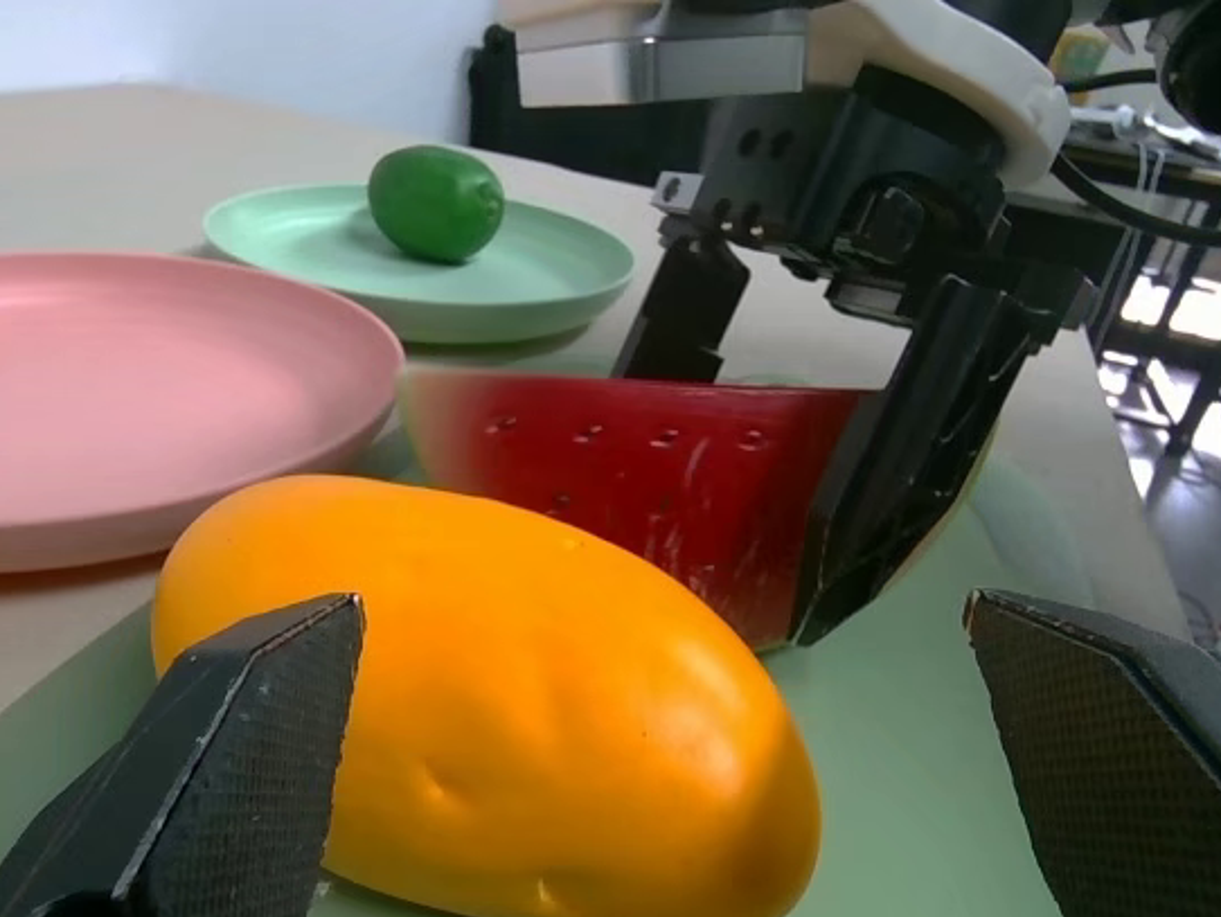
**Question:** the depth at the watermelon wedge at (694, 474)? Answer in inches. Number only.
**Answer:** 7.0

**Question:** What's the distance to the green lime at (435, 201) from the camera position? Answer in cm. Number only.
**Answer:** 39.8

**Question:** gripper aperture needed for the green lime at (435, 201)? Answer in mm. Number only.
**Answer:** 62

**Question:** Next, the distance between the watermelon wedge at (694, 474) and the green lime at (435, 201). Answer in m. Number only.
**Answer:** 0.276

